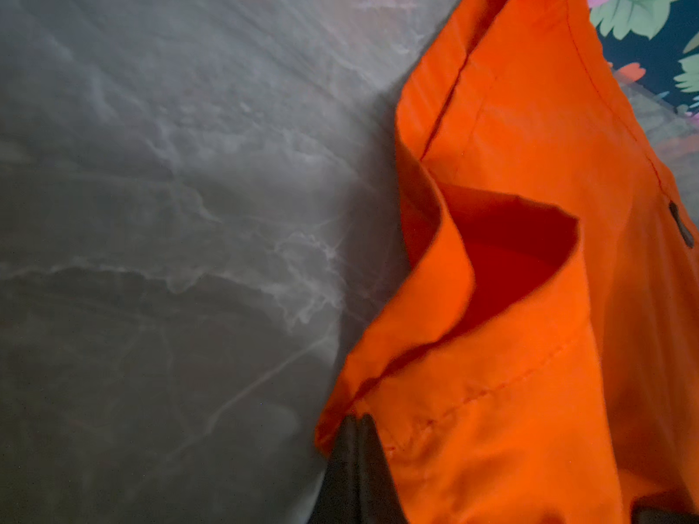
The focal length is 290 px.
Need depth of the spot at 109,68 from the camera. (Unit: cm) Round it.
9 cm.
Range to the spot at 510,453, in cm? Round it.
10 cm.
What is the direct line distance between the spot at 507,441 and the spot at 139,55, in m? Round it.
0.17 m.
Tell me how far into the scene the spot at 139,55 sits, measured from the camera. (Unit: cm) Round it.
9 cm.
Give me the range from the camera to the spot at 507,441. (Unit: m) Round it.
0.10 m.
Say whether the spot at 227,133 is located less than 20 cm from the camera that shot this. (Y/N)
Y.
